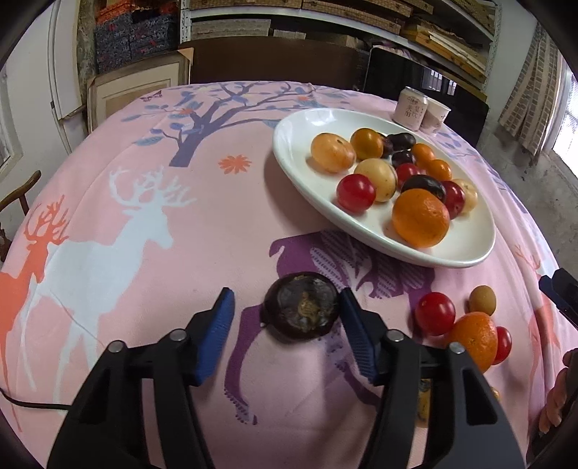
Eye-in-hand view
### Suppose a robot drags the white oval plate at column 468, row 241 a little to the left. Relative to the image, is that toward the centre or away from the centre?
(1) toward the centre (2) away from the centre
1

### If the robot was trying to centre the white oval plate at column 468, row 241, did its aim overshoot to the right?
(1) yes (2) no
2

### If the two vertical halves of the frame changed places, would the part of the pink deer-print cloth at column 175, row 204 be found to the left of the centre line?
(1) no (2) yes
1

